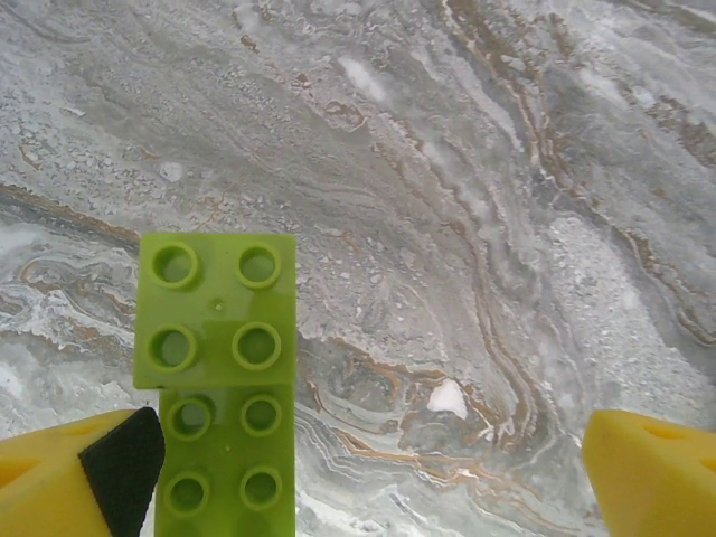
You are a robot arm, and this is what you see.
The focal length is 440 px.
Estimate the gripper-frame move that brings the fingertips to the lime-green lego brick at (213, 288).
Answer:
left: 0.033 metres, then up: 0.028 metres, then forward: 0.013 metres
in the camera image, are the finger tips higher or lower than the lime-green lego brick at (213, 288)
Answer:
lower
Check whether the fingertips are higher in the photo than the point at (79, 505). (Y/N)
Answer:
Y
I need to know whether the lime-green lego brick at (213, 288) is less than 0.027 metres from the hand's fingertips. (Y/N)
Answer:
N
